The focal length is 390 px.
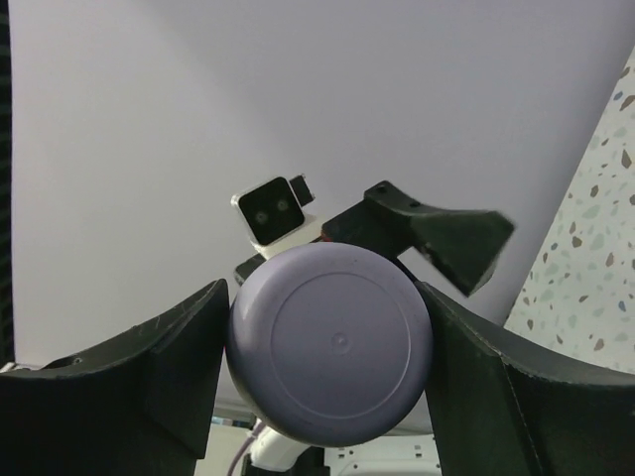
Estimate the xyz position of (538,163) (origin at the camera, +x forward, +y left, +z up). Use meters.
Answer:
(0.673, -0.370, 0.141)

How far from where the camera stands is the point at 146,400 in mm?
82

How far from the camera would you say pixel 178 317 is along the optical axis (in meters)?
0.105

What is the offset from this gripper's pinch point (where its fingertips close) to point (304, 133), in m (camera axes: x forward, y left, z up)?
(0.492, 0.033, 0.200)

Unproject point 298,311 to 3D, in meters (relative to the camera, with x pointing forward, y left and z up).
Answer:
(0.109, 0.008, -0.019)

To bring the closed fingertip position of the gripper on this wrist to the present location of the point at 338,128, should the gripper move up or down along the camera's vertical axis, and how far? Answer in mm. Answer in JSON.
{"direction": "up", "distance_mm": 208}

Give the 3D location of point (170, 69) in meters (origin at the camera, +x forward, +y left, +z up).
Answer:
(0.597, 0.240, 0.269)

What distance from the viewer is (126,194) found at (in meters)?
0.664

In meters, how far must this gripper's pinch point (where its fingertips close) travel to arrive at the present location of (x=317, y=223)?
0.146

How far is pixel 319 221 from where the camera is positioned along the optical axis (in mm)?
293

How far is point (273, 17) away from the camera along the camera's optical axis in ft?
1.897

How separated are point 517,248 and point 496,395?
2.418ft

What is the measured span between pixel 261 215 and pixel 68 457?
23.0 cm

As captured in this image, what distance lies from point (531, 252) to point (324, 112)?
465mm

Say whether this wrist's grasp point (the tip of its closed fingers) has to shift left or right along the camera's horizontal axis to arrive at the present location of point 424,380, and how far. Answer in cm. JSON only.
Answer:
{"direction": "right", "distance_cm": 3.0}

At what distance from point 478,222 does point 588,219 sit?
0.514 meters

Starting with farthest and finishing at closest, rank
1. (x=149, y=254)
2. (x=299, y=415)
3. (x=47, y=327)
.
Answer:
1. (x=47, y=327)
2. (x=149, y=254)
3. (x=299, y=415)

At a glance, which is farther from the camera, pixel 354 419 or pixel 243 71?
pixel 243 71

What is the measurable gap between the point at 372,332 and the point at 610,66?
0.742 meters

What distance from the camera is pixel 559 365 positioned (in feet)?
0.226

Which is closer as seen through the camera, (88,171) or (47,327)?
(88,171)

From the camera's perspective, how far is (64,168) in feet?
2.112

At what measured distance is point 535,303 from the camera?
0.678 m

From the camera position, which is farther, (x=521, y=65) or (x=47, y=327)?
(x=47, y=327)

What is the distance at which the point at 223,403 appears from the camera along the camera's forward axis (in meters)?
0.810

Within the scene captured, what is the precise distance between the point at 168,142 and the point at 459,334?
2.110 ft

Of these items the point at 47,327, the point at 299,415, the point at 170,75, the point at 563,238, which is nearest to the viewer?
the point at 299,415
